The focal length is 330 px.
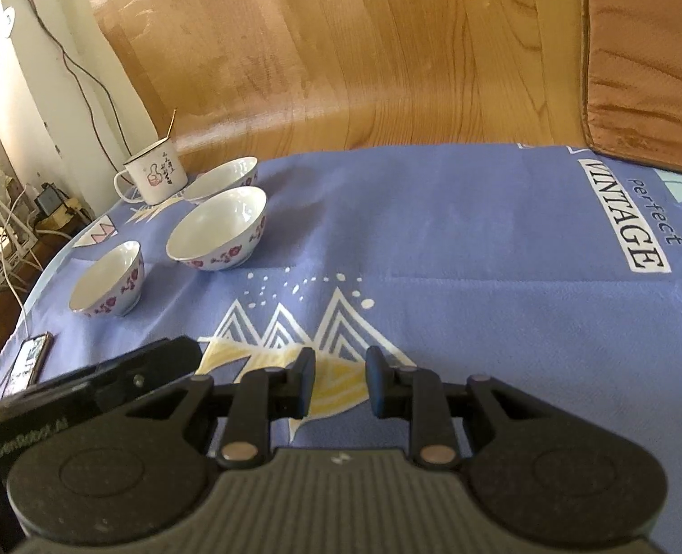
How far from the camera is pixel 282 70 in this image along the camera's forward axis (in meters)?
0.409

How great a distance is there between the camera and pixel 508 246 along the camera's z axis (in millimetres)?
200

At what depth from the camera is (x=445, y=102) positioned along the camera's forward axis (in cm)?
36.6

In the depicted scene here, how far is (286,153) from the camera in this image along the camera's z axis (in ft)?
1.502

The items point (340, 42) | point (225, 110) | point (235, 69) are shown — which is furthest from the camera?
point (225, 110)

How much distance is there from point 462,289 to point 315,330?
3.46 inches

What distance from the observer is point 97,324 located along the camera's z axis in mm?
257

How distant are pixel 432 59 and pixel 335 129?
0.163 metres

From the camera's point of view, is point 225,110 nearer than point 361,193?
No

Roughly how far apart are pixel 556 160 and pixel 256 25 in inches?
16.50

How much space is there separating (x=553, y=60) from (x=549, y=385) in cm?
37.6

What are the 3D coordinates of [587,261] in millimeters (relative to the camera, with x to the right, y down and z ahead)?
(154, -10, 170)

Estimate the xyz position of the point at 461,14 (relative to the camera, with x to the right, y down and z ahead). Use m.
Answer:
(0.140, -0.304, 0.284)

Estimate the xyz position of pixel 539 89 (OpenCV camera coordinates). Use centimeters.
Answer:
(24.2, -22.7, 31.0)

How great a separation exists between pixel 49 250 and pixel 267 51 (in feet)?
1.903

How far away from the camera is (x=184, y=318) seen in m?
0.230

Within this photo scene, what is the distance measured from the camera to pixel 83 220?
546mm

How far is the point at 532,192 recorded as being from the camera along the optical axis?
0.775ft

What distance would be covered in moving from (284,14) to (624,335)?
0.492m

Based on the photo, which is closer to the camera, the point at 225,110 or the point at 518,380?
the point at 518,380

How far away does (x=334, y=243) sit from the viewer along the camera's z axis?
9.63 inches

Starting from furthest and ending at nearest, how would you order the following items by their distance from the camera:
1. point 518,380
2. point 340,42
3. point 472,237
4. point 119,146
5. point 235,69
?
point 119,146 > point 235,69 > point 340,42 > point 472,237 > point 518,380

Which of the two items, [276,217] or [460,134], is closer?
[276,217]
